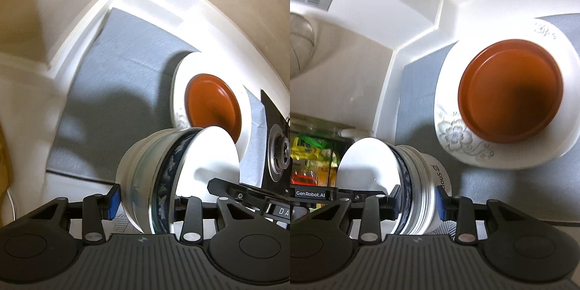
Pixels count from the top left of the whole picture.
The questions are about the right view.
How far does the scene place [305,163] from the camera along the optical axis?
518 millimetres

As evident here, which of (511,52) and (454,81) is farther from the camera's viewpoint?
(454,81)

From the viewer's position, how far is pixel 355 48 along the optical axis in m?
0.315

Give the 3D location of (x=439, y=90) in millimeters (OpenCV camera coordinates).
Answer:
(8, -86, 251)

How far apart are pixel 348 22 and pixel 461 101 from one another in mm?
312

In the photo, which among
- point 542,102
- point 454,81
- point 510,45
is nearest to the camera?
point 542,102

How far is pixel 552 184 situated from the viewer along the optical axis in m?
0.143

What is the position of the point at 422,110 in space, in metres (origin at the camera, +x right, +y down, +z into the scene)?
(-0.022, -0.065, 0.307)

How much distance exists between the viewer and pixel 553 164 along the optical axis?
146 millimetres

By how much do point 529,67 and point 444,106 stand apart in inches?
5.31

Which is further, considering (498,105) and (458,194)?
(458,194)

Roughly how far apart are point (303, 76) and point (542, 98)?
0.402m

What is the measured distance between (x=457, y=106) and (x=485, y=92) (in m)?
0.047

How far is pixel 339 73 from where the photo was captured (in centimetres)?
29.7

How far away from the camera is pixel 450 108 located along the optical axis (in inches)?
9.43

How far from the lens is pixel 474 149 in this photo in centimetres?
19.3

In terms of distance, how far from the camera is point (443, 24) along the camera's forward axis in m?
0.299
